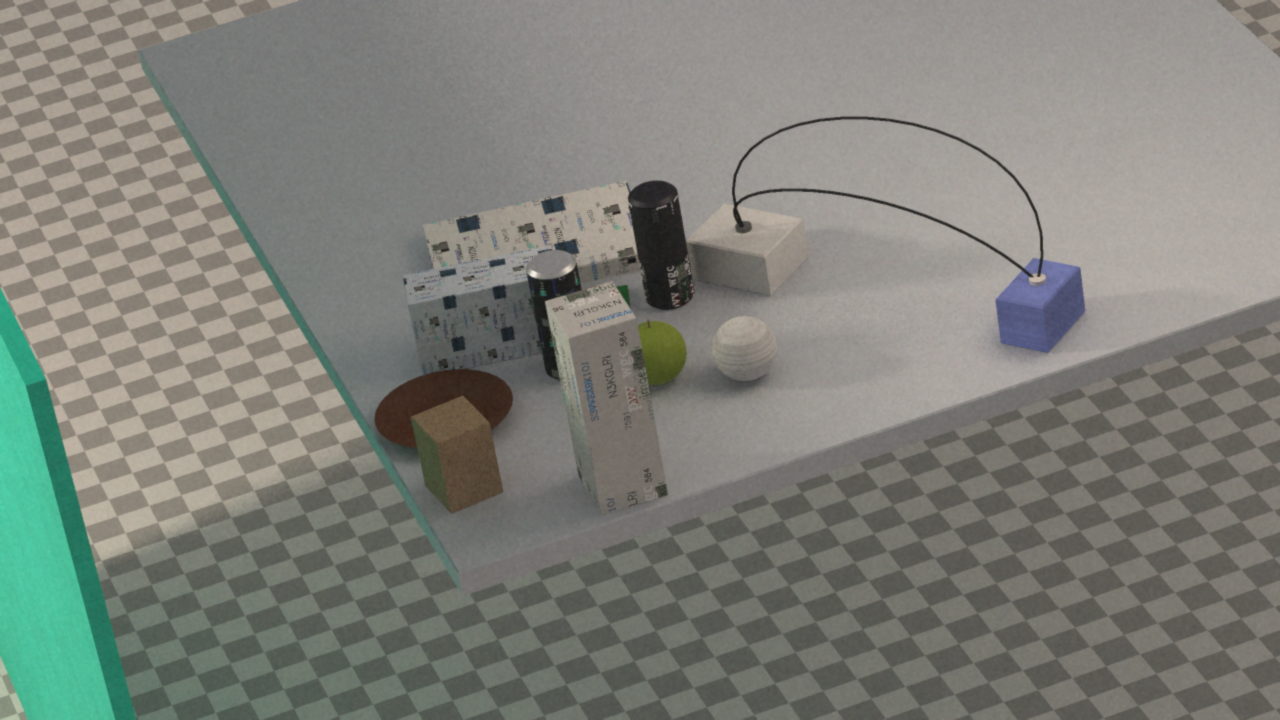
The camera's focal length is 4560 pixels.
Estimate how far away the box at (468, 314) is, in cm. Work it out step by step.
Real size ≈ 12.8 cm
Endpoints: (412, 326), (531, 302)
Apparent size = √((531 - 412)² + (326 - 302)²) = 121 px
Depth = focal length × real size / apparent size = 4560 × 12.8 / 121 = 482.4 cm
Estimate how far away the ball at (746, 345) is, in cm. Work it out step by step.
Real size ≈ 6.5 cm
Endpoints: (722, 371), (766, 326)
Apparent size = √((766 - 722)² + (371 - 326)²) = 63 px
Depth = focal length × real size / apparent size = 4560 × 6.5 / 63 = 470.5 cm
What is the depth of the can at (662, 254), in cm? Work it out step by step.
Real size ≈ 14.1 cm
Endpoints: (650, 181), (671, 308)
Apparent size = √((671 - 650)² + (308 - 181)²) = 129 px
Depth = focal length × real size / apparent size = 4560 × 14.1 / 129 = 498.4 cm
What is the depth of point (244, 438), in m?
6.095
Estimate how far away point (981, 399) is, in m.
4.617
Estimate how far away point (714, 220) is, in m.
4.884
